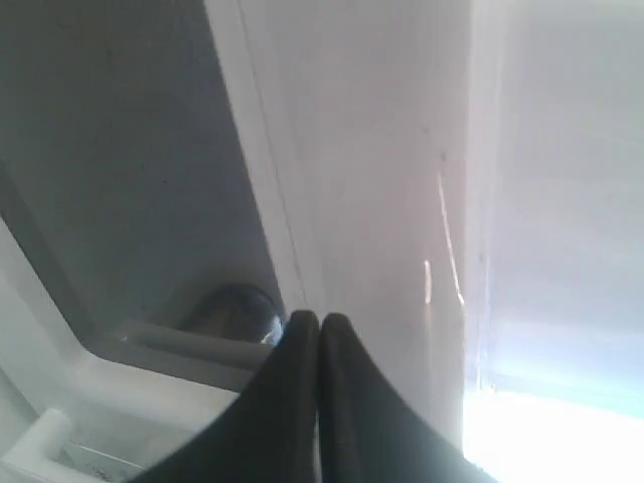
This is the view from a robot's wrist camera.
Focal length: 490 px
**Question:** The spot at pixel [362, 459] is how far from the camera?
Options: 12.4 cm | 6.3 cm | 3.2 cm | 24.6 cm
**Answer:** 6.3 cm

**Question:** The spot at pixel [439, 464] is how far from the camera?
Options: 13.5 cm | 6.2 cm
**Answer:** 6.2 cm

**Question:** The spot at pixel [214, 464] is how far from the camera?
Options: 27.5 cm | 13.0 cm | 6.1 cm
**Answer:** 6.1 cm

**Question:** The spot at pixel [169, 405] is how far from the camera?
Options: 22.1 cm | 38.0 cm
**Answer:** 22.1 cm

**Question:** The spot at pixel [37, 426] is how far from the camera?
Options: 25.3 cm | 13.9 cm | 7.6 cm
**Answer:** 25.3 cm

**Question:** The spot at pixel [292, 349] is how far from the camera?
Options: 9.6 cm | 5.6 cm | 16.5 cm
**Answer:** 9.6 cm

